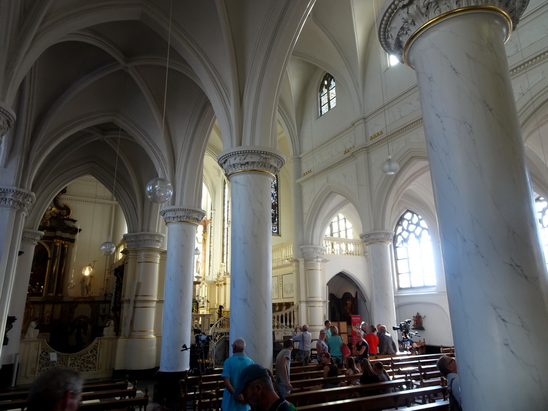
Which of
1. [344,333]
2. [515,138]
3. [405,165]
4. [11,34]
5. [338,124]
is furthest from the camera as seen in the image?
[344,333]

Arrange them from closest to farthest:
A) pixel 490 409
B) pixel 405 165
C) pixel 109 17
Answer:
pixel 490 409, pixel 109 17, pixel 405 165

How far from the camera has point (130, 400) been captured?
5.48m

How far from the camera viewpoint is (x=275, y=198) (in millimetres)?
21719

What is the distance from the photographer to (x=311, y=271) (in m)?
16.2

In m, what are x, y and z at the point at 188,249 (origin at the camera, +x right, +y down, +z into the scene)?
(-2.13, 1.10, 10.19)

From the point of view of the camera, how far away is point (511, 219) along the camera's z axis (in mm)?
2977

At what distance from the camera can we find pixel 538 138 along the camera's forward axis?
41.8ft

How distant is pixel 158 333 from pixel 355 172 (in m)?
8.95

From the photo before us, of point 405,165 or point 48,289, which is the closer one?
point 405,165

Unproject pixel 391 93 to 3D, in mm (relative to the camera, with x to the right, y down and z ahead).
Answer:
(3832, -3640, 13297)

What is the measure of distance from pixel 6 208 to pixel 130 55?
473 cm

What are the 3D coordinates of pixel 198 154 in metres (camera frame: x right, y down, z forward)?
(-2.00, -1.36, 10.84)

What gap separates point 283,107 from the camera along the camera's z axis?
17.4 meters

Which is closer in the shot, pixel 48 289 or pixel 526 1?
pixel 526 1

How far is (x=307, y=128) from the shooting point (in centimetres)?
1752

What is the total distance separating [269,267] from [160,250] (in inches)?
367

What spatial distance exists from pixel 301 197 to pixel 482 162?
1407 centimetres

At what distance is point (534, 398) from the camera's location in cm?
259

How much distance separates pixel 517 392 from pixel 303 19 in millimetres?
6450

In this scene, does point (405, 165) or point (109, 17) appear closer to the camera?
point (109, 17)

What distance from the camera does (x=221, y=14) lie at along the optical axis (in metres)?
7.37

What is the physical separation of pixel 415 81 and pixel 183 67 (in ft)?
23.4
